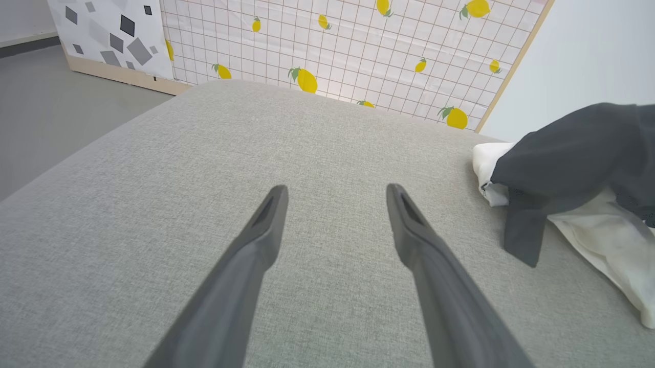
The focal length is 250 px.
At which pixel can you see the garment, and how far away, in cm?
(573, 163), 19.8 cm

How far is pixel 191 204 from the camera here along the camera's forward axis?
21.4 centimetres

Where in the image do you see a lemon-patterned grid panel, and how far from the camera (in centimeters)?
(332, 51), 86.0 centimeters

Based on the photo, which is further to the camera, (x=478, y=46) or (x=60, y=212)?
(x=478, y=46)

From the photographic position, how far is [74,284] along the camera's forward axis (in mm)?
155

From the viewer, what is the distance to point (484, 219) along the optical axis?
25.5 centimetres

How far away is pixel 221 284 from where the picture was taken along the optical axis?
0.207ft

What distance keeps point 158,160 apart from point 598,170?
0.392 meters

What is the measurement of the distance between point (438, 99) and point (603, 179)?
78.5 centimetres

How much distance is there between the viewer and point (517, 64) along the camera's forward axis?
794 mm

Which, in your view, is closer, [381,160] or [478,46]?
[381,160]

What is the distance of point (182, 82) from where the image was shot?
1.009 meters

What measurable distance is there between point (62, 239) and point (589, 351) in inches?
15.97

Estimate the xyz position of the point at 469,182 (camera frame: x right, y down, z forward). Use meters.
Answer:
(0.172, 0.011, 0.301)

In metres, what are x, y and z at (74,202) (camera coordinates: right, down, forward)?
(-0.214, 0.025, 0.201)

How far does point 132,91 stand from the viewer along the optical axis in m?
1.020

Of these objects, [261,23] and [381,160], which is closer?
[381,160]

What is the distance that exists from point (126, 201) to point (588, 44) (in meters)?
1.366

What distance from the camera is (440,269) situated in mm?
67
